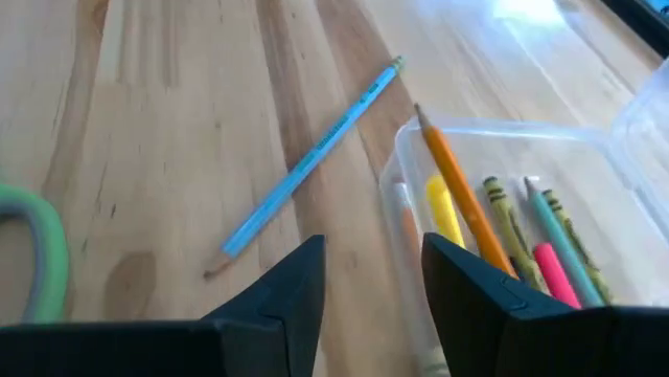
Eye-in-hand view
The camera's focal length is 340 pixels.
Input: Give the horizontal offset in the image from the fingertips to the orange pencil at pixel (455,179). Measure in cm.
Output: Looks like 4.2 cm right.
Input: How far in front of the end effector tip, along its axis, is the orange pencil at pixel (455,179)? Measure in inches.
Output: Close to 2.1 in.
